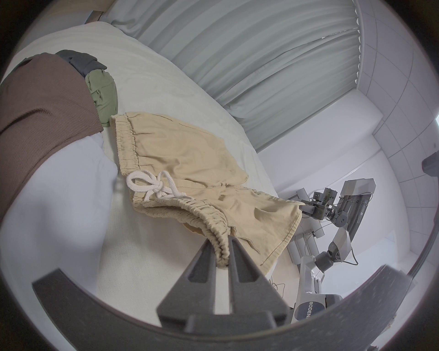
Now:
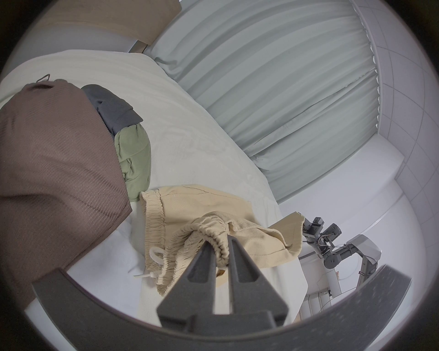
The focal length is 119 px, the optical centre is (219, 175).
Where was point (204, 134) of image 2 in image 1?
[170, 80]
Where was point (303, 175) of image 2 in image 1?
[279, 123]
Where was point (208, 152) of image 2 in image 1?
[174, 94]
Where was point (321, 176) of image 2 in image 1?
[297, 125]
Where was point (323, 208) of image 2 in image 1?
[299, 156]
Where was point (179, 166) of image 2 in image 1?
[145, 101]
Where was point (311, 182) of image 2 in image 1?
[288, 130]
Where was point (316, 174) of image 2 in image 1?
[292, 123]
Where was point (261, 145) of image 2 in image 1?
[233, 92]
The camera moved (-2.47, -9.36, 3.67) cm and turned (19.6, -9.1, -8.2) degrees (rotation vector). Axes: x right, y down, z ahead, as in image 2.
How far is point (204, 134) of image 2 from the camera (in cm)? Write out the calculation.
Match in image 1: (170, 80)
Lens distortion: too large to triangulate
Depth ≈ 59.7 cm
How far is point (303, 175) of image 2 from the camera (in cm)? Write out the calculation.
Match in image 1: (279, 123)
Lens distortion: too large to triangulate
Depth ≈ 167.8 cm
